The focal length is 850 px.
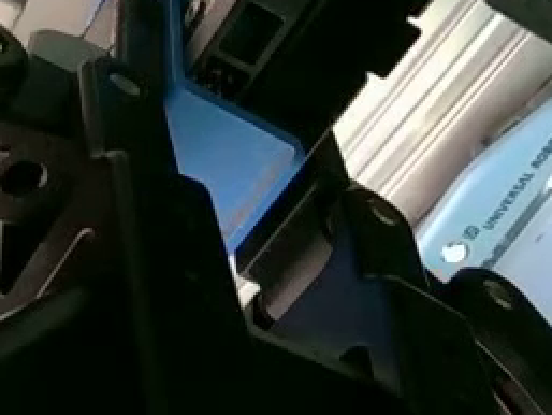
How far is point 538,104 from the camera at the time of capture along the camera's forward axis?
1.676ft

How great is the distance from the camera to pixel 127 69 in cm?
11.6

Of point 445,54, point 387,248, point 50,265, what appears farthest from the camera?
point 445,54

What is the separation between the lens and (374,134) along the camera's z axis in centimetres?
54.0

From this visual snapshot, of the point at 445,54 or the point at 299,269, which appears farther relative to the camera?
the point at 445,54

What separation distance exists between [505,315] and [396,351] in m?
0.032

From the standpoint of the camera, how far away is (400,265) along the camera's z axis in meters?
0.122

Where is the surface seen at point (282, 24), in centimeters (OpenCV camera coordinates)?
(0.1, -2.8, 13.0)

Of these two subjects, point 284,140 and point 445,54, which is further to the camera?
point 445,54

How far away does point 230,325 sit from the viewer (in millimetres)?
83

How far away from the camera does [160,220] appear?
0.090 m

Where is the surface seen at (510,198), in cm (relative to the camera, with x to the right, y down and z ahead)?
(13.7, -0.6, 53.3)

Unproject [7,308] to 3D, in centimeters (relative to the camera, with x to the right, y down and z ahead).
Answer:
(-3.3, 1.3, 10.3)

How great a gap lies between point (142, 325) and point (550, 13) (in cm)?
30.1

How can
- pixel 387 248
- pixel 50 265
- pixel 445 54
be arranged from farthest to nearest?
1. pixel 445 54
2. pixel 387 248
3. pixel 50 265

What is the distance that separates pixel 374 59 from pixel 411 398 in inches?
2.36

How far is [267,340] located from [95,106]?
3.6 cm

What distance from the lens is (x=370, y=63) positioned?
134 mm

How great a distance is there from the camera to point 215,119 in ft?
0.424

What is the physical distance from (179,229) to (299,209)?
48mm

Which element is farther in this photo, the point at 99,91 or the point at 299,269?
the point at 299,269

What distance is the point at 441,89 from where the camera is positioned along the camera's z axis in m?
0.526

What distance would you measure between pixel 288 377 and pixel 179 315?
0.015 m
